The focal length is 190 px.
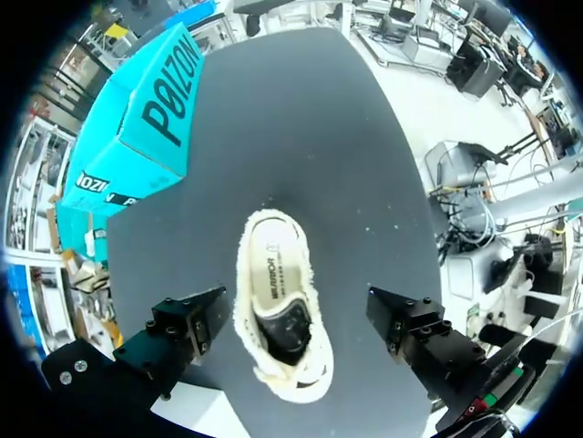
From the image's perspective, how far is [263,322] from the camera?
16.8 cm

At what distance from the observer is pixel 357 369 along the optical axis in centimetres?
21.8

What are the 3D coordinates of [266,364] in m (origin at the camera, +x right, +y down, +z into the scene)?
(-0.031, 0.143, 0.157)

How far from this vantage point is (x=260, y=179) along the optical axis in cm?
26.9

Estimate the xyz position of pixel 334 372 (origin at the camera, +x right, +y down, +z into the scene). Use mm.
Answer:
(56, 221, 221)

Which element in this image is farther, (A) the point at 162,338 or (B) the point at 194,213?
(B) the point at 194,213

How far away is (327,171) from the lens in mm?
260

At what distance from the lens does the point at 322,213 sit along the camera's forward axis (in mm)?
254

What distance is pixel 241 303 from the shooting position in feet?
0.539

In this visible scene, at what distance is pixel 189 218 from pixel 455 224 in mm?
1122

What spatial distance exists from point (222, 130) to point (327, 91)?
7.72 inches

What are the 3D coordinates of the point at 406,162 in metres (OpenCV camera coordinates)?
(0.168, -0.094, 0.250)

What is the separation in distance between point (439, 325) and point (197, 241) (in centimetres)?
30.1

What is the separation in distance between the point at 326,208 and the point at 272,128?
0.154 metres

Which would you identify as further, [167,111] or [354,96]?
[354,96]

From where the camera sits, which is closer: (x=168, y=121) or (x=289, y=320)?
(x=289, y=320)

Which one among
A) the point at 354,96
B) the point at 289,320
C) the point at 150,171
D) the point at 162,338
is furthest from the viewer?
the point at 354,96

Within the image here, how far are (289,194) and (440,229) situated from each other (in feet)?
3.034

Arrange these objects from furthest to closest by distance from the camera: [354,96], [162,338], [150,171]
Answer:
[354,96], [150,171], [162,338]

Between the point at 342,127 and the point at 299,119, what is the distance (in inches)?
2.78

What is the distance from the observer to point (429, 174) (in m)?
0.844

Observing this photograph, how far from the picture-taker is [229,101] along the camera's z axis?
297mm

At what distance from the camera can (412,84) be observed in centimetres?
103.4
